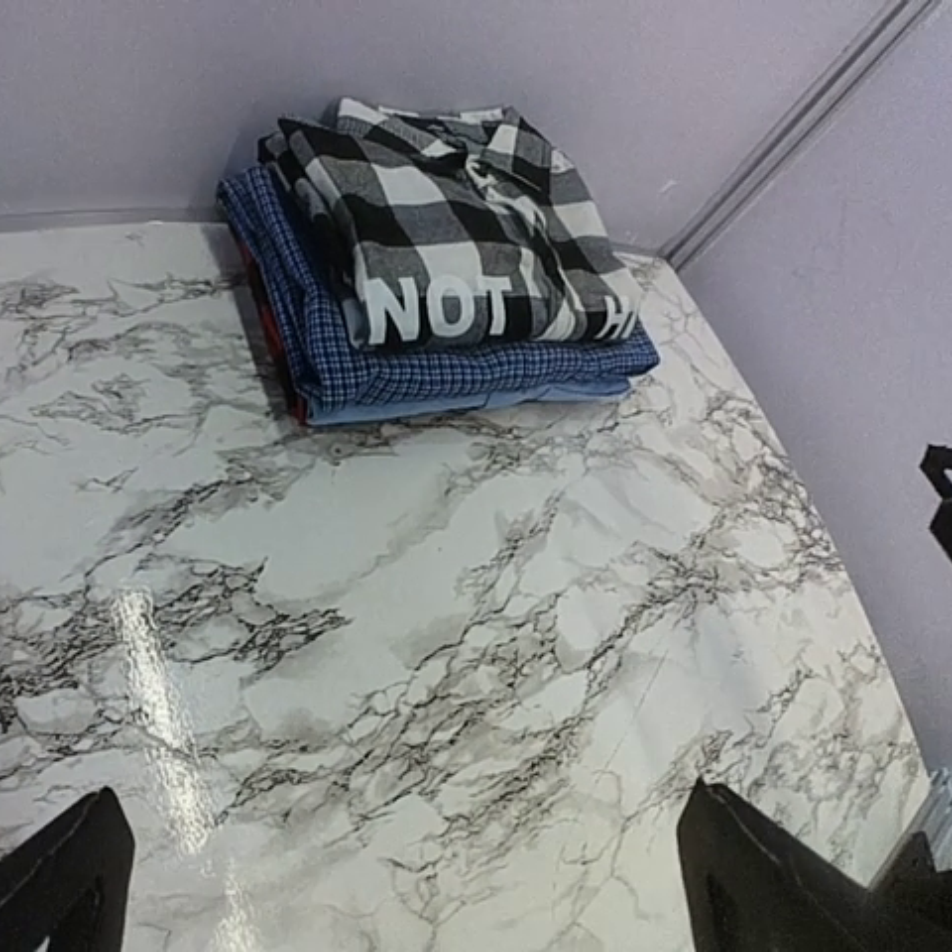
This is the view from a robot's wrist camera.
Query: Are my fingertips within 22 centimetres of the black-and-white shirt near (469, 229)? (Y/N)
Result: N.
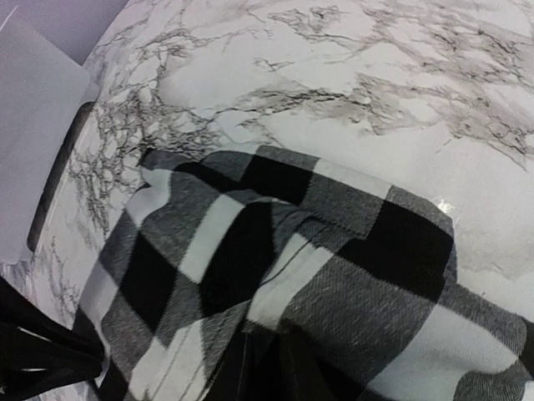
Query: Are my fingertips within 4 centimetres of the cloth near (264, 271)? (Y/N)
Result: Y.
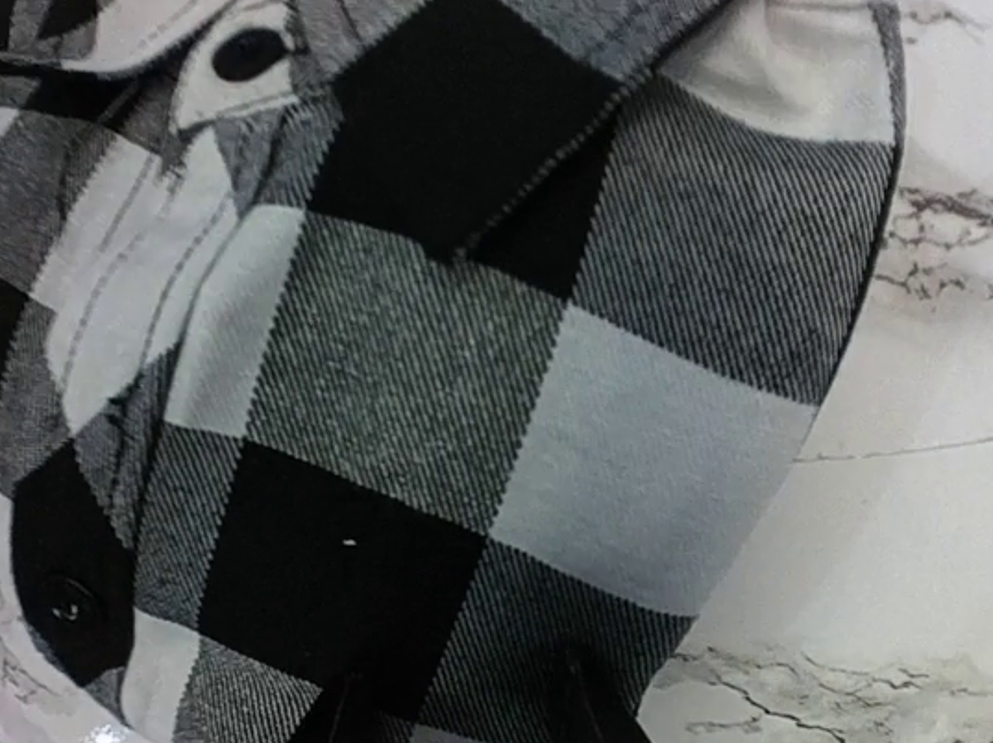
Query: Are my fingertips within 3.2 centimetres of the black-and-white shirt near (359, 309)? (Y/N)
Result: N.
